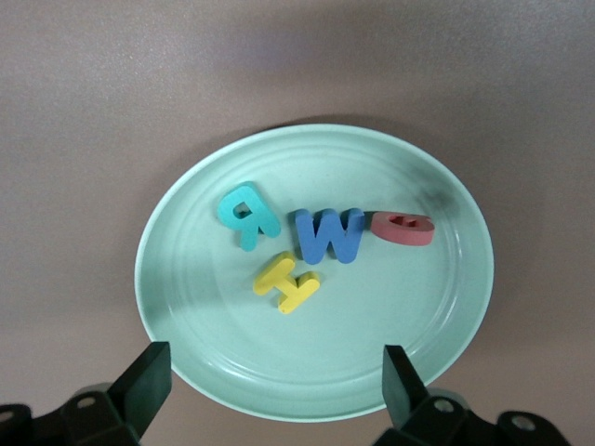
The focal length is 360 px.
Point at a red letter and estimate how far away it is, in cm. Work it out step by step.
Pixel: (403, 228)
Edge pixels: (370, 225), (434, 232)
Size in the image = sqrt((434 - 370)^2 + (232 - 225)^2) = 64 px
Actual size: about 3.2 cm
Depth = focal length * actual size / size in the image = 360 * 3.2 / 64 = 18.0 cm
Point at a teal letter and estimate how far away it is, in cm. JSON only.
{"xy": [246, 216], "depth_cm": 19.8}
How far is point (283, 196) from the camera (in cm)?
20.0
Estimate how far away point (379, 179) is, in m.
0.195
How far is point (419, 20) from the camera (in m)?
0.169
